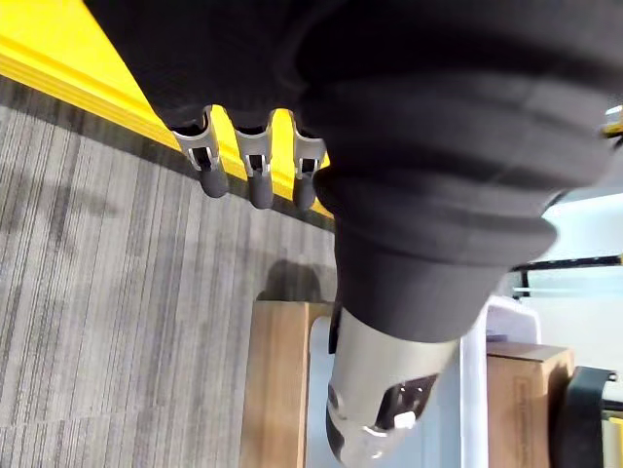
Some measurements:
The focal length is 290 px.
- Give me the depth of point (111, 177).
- The camera is 54 cm from point (111, 177).
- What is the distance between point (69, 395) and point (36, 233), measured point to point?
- I get 26 cm.
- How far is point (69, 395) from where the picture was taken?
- It's about 47 cm away.
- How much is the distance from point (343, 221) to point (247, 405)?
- Straight line: 73 cm.
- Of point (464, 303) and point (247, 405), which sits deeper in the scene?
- Looks like point (247, 405).
